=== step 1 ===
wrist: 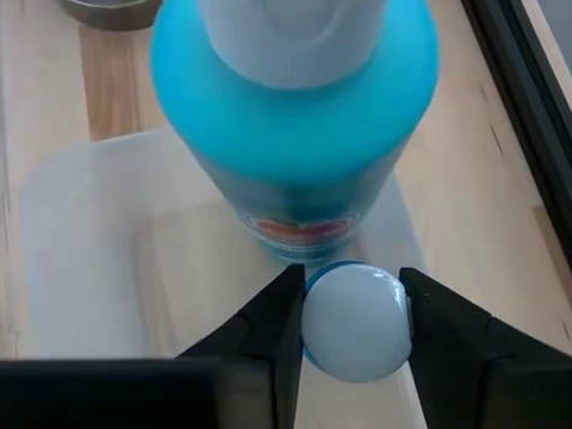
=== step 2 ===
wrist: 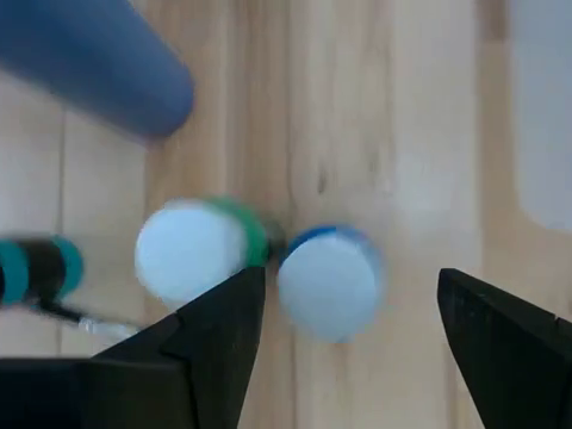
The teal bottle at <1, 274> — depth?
15.8 centimetres.
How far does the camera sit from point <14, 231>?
21.7 centimetres.
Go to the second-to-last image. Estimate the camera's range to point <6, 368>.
3.8 centimetres.
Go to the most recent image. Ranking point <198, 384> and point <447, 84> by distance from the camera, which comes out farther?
Point <447, 84>.
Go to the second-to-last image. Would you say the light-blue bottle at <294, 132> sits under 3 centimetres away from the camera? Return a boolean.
False
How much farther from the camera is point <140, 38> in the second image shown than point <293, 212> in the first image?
6.7 centimetres.
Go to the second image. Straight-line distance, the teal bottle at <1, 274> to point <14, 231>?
6.9 centimetres.
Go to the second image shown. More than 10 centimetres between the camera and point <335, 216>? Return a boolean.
True
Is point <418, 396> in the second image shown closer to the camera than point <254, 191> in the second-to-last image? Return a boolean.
False
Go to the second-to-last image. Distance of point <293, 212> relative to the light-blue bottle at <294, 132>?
2.2 centimetres.
